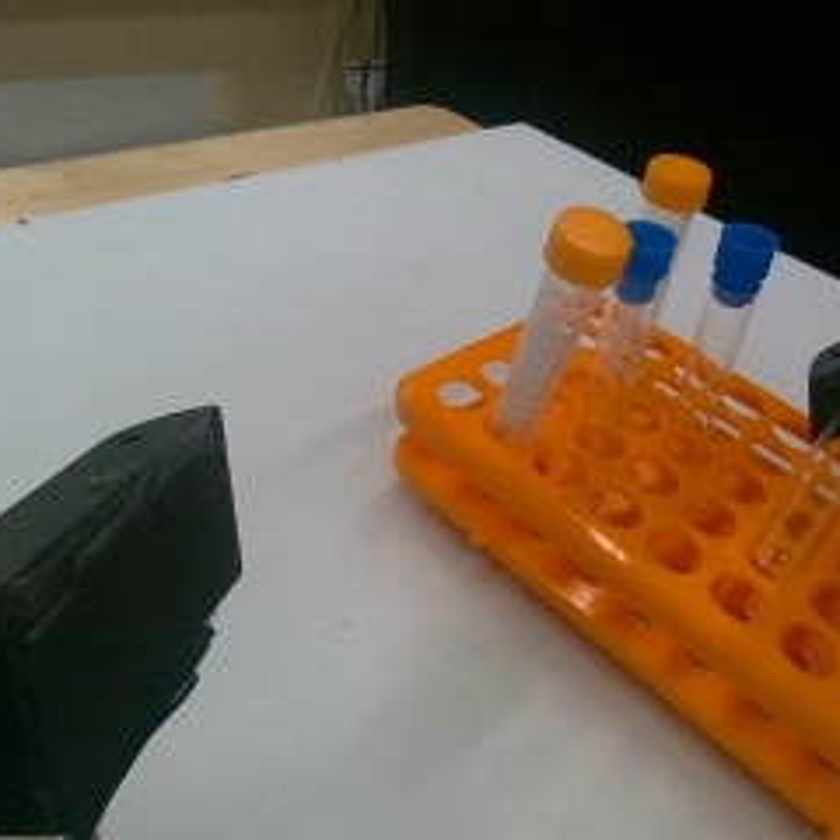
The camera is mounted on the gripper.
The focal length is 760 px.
Q1. Is the width of the orange cap at column 589, row 243 too great for fingers that open to 1cm? Format: JSON
A1. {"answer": true}

Q2. Locate the blue cap at column 750, row 246 first; is the orange cap at column 589, row 243 on its left or right side in the image? Format: JSON
A2. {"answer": "left"}

